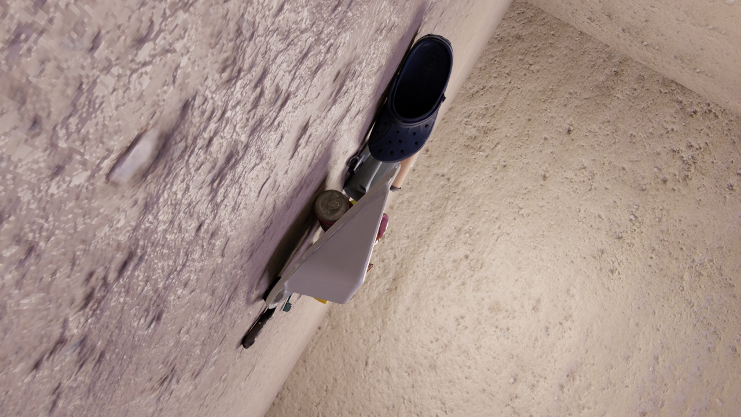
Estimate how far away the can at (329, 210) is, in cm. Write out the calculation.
Opposite edges: (318, 222), (346, 196)
Physical span: about 6.7 cm
Span in pixels = sqrt((346 - 318)^2 + (222 - 196)^2) = 38 px
Focal length: about 530 px
Distance from the camera = focal length * physical span / span in pixels = 530 * 6.7 / 38 = 93.4 cm
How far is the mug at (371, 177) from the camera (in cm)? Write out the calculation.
Opposite edges: (354, 200), (398, 162)
Physical span: about 11.9 cm
Span in pixels = sqrt((398 - 354)^2 + (200 - 162)^2) = 58 px
Distance from the camera = focal length * physical span / span in pixels = 530 * 11.9 / 58 = 108.7 cm
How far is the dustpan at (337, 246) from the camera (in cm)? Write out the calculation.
Opposite edges: (265, 300), (392, 179)
Physical span: about 29.8 cm
Span in pixels = sqrt((392 - 265)^2 + (300 - 179)^2) = 175 px
Distance from the camera = focal length * physical span / span in pixels = 530 * 29.8 / 175 = 90.3 cm
